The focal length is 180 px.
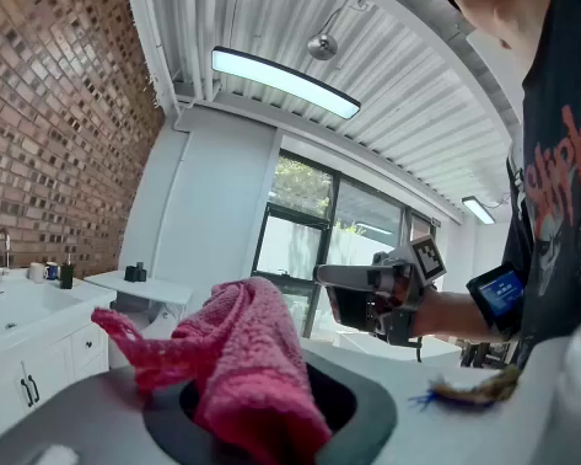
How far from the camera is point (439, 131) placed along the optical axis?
1673 mm

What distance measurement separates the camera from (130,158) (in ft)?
4.322

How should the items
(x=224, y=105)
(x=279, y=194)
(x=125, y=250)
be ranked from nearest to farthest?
(x=125, y=250)
(x=224, y=105)
(x=279, y=194)

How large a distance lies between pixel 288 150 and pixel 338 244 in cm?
150.6

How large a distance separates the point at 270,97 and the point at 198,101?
32.85 inches

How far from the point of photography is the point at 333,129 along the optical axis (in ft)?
7.329

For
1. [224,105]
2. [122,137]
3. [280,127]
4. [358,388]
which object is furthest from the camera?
[280,127]

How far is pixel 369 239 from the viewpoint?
2.887m

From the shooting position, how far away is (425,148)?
6.654 ft

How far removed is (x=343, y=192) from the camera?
279.1 cm

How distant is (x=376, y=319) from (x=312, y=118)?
2.435 m

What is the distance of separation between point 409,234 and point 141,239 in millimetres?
4034

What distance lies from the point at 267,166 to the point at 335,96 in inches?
41.29

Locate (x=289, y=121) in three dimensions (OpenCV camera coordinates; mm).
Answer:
(-5, -1338, 2054)

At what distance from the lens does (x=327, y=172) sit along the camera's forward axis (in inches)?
104.84

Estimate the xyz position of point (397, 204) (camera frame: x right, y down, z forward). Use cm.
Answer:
(195.0, -51.7, 314.1)

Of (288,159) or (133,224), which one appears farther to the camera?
(288,159)

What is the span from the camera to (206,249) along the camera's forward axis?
5.768 feet

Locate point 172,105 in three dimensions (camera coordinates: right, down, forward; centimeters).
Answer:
(-137.3, -153.6, 172.8)

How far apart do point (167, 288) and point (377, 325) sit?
1665mm

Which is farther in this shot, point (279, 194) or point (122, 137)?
point (279, 194)

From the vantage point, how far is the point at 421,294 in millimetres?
222

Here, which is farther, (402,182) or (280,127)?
(402,182)
